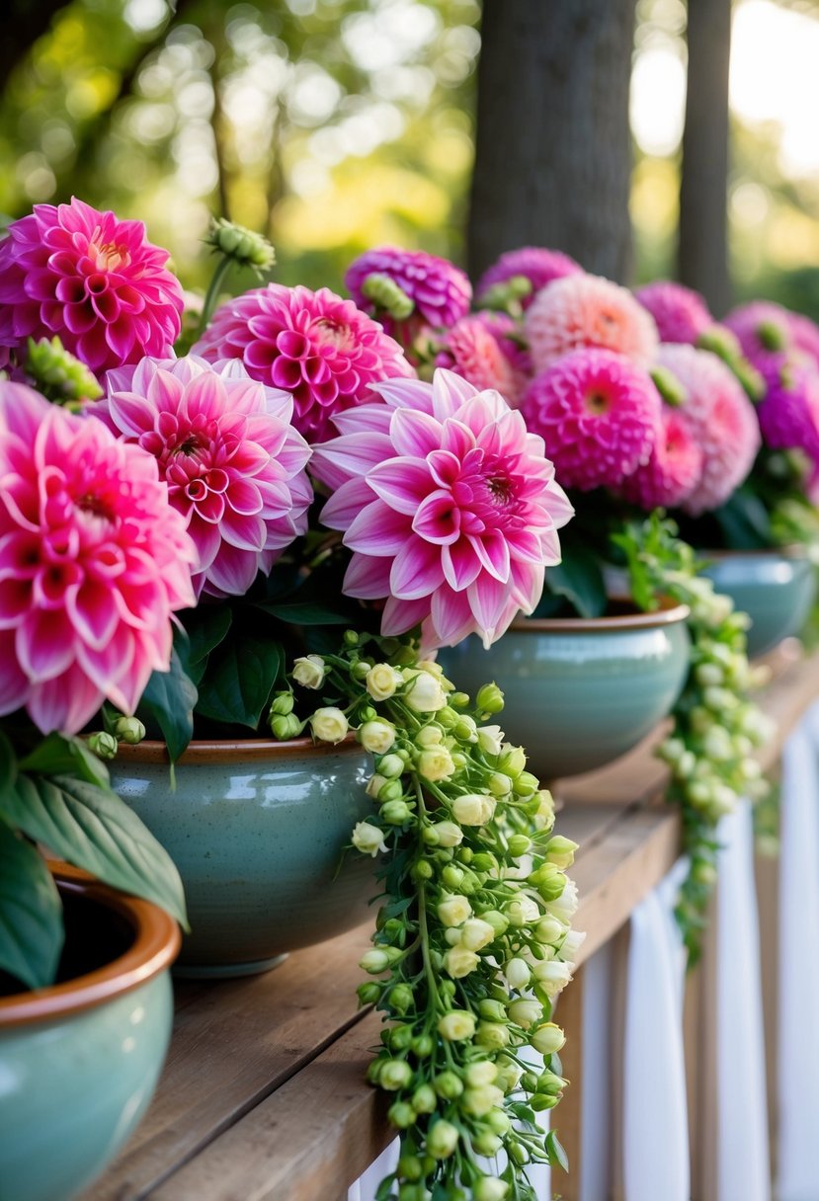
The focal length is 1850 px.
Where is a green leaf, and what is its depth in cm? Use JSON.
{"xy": [172, 704], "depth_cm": 114.0}
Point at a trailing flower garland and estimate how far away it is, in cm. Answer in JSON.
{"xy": [700, 709], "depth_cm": 189.7}
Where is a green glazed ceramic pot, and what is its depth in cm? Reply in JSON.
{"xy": [255, 842], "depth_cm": 124.5}
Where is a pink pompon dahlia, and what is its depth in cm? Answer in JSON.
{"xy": [444, 507], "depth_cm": 124.0}
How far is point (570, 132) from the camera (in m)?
2.613
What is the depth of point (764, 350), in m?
2.503
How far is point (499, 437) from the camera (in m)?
1.246
